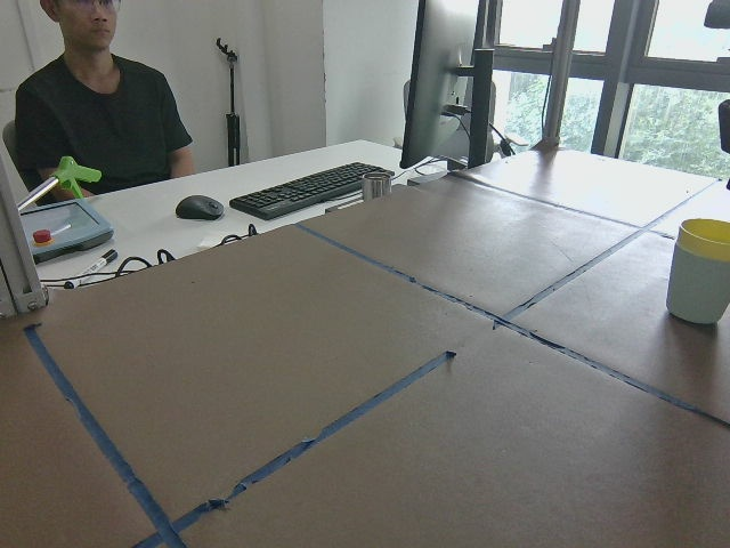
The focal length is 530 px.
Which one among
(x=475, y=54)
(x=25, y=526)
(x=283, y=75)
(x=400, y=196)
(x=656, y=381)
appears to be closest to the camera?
(x=25, y=526)

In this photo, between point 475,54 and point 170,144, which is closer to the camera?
point 475,54

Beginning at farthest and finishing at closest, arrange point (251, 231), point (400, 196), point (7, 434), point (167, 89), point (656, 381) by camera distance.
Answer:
point (167, 89), point (400, 196), point (251, 231), point (656, 381), point (7, 434)

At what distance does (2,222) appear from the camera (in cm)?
55.1

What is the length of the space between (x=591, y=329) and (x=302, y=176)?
3.252 ft

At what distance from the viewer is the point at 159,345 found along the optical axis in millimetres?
559

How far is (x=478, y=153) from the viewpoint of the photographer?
1.20m

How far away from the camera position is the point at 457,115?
3.974 feet

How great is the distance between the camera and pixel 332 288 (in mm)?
672

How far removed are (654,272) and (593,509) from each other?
43.6 centimetres

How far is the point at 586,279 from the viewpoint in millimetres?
692

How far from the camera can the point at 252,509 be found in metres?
0.38

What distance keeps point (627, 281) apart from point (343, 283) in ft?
1.20

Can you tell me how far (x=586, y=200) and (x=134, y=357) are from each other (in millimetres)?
803

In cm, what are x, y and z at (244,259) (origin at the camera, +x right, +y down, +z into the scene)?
(-17.0, -2.4, 74.8)

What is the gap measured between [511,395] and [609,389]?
0.09 m

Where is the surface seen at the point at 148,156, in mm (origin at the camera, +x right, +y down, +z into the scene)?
(-657, -364, 1610)

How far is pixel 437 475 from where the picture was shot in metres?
0.41

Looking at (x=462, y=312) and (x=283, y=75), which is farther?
(x=283, y=75)

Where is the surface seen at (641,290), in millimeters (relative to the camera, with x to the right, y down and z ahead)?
(345, 17, 663)

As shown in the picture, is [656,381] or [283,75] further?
[283,75]

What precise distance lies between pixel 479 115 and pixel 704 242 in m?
0.70

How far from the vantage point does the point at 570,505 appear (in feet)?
1.25
